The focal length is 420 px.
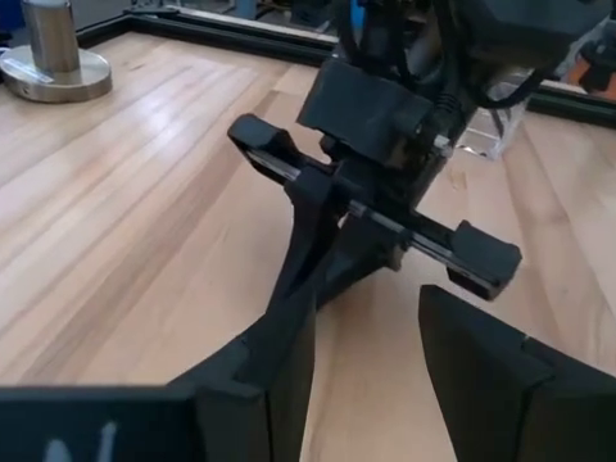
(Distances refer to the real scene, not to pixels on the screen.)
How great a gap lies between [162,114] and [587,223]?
16.38 inches

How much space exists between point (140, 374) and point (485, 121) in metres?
0.407

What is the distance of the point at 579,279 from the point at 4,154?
1.484 ft

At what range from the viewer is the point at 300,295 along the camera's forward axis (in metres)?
0.098

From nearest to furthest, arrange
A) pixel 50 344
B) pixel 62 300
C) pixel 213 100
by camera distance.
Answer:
1. pixel 50 344
2. pixel 62 300
3. pixel 213 100

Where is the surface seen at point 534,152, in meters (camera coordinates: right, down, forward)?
(0.262, -0.091, 0.463)

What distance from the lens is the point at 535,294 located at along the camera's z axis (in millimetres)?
278

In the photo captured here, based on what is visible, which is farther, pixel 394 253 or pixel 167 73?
pixel 167 73

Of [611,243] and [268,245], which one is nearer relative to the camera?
[268,245]

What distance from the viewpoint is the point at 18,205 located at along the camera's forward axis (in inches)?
11.48

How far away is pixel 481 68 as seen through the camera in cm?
17.9

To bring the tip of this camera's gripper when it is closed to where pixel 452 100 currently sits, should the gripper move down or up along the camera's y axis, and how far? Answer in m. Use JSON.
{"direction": "up", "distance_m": 0.080}

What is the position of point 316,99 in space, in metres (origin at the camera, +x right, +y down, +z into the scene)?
(0.004, -0.062, 0.196)

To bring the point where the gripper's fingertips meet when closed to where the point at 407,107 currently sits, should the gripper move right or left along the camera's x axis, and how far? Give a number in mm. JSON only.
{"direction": "right", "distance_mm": 27}

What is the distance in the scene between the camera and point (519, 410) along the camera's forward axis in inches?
2.31

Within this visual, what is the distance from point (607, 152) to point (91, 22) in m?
0.689

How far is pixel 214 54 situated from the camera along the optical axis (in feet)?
1.926

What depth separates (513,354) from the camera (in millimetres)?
66

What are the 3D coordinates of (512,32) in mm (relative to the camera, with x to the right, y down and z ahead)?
(81, -78, 158)

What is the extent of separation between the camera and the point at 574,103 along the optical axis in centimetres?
56.5

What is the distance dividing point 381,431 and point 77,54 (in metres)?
0.452

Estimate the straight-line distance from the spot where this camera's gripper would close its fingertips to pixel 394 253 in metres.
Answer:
0.116

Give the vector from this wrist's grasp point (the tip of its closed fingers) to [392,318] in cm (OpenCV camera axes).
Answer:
(3.4, 3.3, 14.0)

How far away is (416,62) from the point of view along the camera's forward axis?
192 mm

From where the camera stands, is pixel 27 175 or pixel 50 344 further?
pixel 27 175

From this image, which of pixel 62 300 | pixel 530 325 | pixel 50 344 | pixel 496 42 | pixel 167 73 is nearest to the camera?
pixel 496 42

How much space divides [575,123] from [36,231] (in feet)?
2.065
